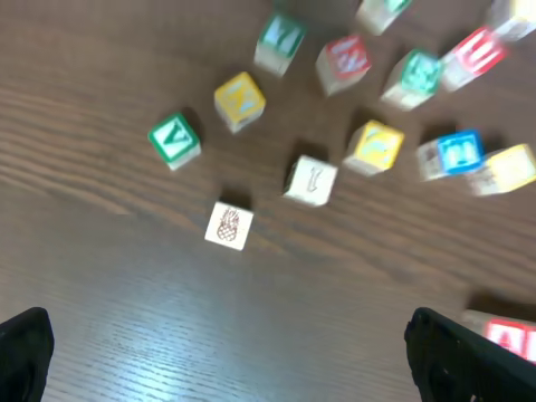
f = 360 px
The wooden block seen at column 172, row 135 is the goal: which vertical direction on screen gets the pale pineapple block seen at column 231, row 218 there?

up

what sideways direction should the wooden block seen at column 172, row 135 move in to be centred in the image horizontally?

right

With the gripper camera view in mind, would the pale pineapple block seen at column 231, row 218 be narrower than 5 centimeters? (Y/N)

Y

